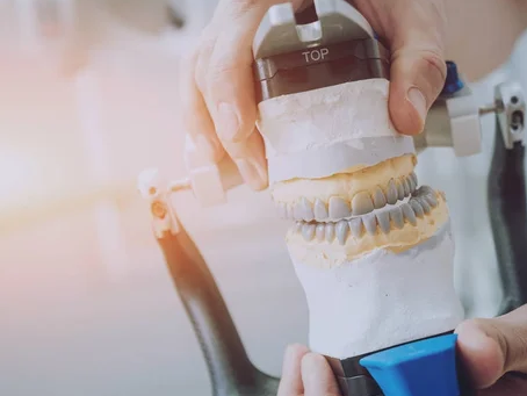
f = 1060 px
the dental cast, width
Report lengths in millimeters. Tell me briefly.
Somewhere near 63 mm.
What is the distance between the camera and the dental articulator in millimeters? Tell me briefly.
About 415 mm from the camera.
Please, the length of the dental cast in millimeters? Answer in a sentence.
My estimate is 104 mm.
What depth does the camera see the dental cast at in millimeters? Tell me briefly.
Roughly 414 mm from the viewpoint.
